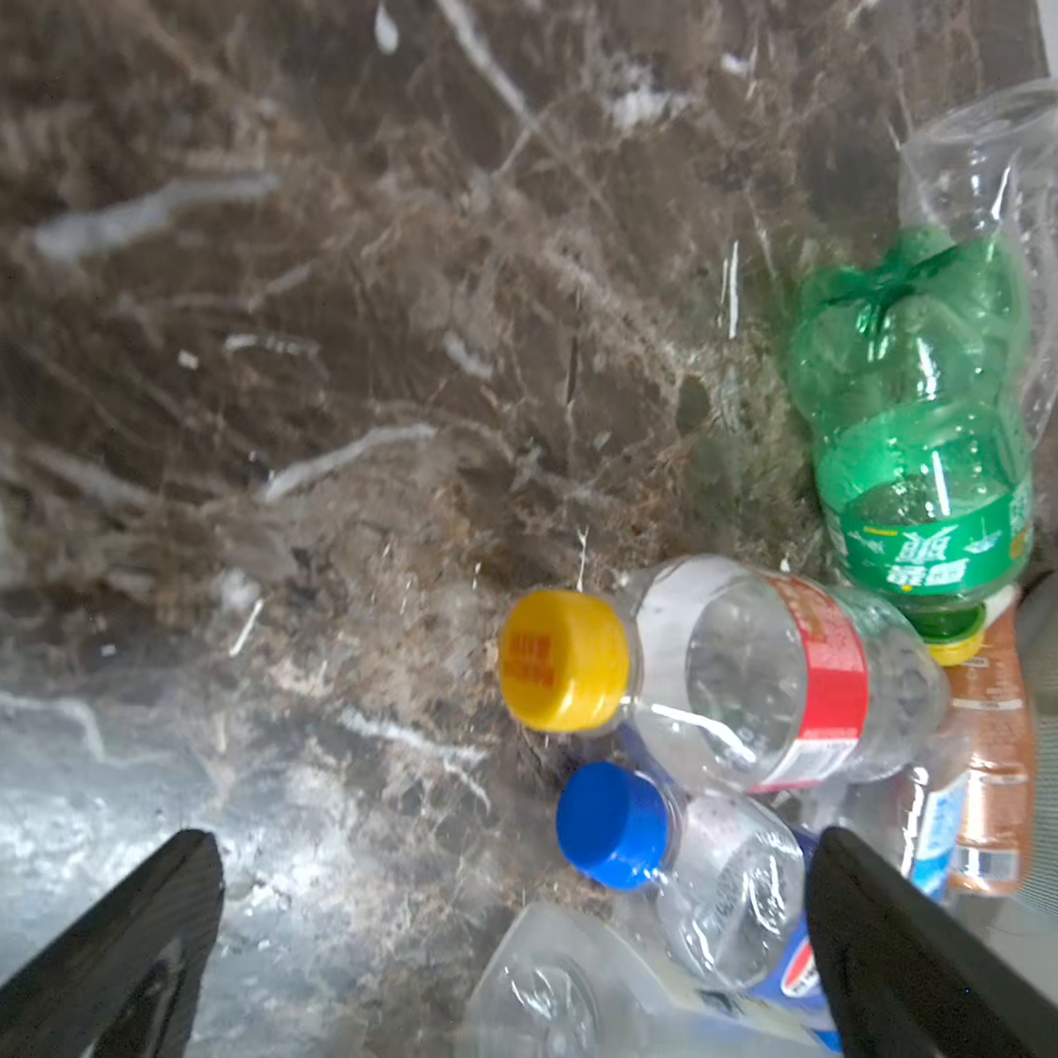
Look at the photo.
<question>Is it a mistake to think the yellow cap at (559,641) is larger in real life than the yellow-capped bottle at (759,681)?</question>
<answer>yes</answer>
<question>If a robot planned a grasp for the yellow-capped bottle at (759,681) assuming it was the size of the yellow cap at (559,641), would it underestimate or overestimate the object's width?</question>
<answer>underestimate</answer>
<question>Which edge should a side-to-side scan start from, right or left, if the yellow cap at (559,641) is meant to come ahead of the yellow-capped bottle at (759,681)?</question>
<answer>left</answer>
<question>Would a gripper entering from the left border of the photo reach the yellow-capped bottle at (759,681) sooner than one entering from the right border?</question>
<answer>no</answer>
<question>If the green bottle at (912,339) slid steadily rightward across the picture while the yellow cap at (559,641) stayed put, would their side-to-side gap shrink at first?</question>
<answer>no</answer>
